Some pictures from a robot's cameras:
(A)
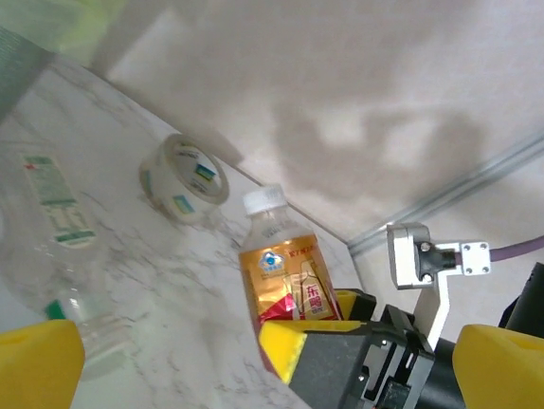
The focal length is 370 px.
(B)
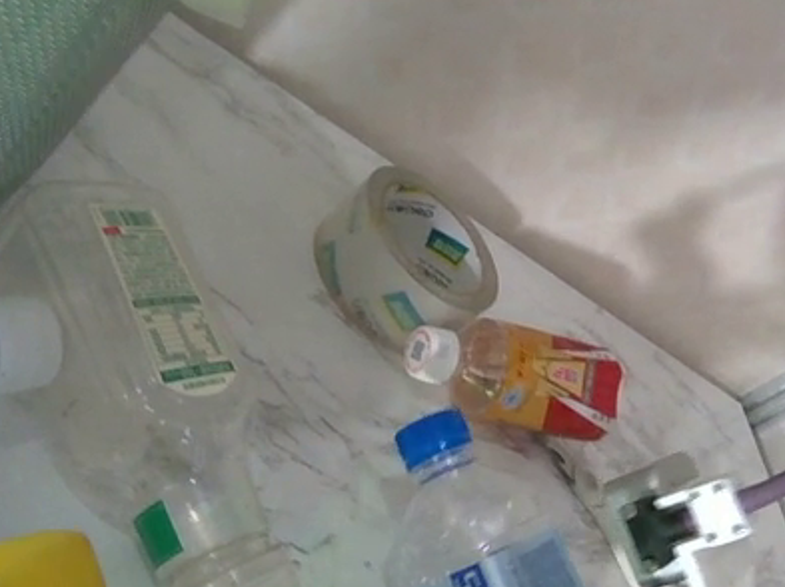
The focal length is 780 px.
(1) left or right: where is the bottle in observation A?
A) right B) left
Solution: B)
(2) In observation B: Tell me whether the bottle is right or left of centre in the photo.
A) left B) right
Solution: B)
